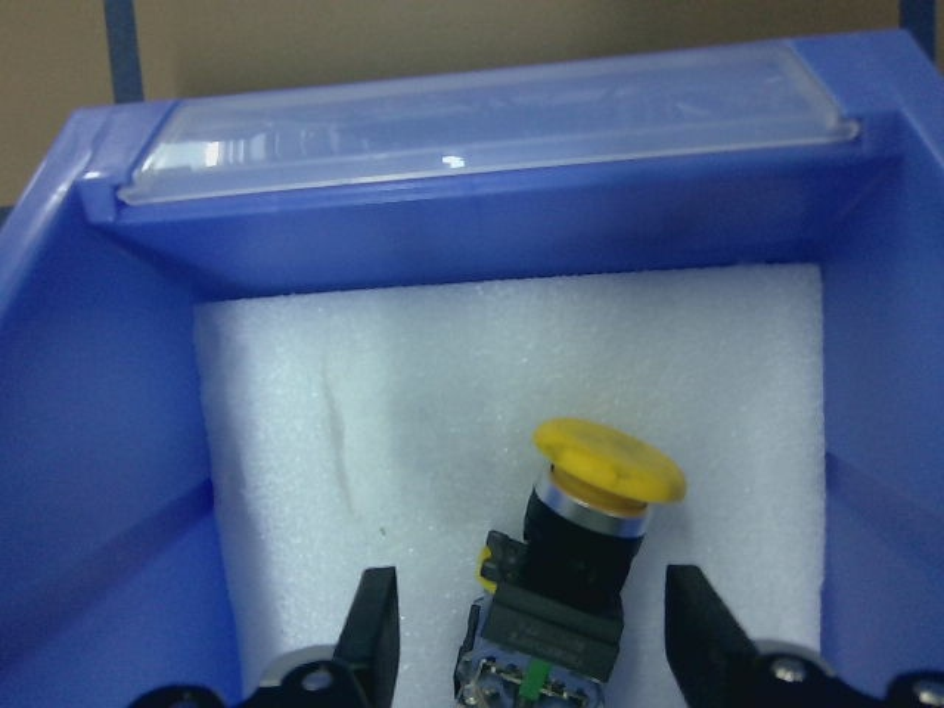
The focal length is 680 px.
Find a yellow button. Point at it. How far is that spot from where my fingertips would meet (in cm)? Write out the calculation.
Where the fingertips would meet: pixel (529, 601), depth ≈ 16.0 cm
Yellow button: pixel (605, 465), depth ≈ 15.3 cm
Ahead = object depth - fingertip depth = 15.3 - 16.0 = -0.7 cm
Right of the fingertips ≈ 1.7 cm
Down from the fingertips ≈ -3.3 cm
Total distance = √(ahead² + right² + down²) = √((-0.7)² + 1.7² + (-3.3)²) = 3.8 cm
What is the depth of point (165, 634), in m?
0.18
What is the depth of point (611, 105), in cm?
15.1
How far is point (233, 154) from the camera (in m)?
0.16
